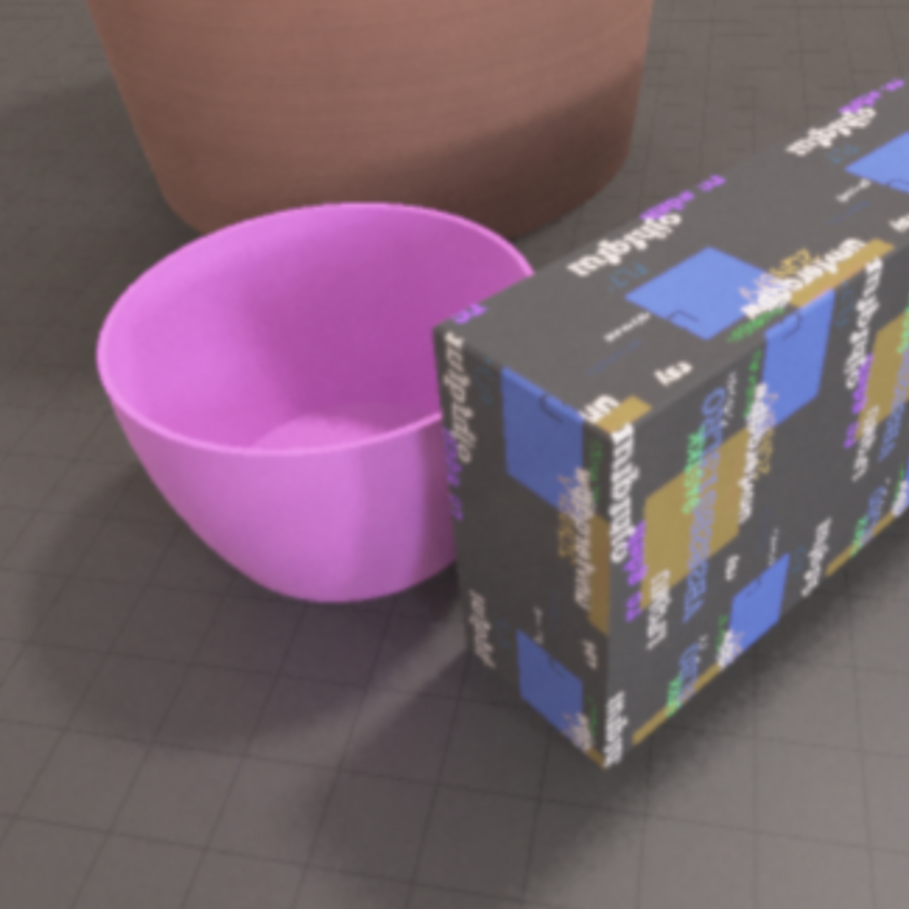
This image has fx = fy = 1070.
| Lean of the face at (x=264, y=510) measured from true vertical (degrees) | 7 |
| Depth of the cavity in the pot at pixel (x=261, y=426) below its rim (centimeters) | 5.8 |
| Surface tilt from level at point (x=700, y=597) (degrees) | 90 |
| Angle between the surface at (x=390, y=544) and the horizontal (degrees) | 75 |
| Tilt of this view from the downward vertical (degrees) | 49 |
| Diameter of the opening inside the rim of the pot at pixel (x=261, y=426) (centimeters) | 10.0 |
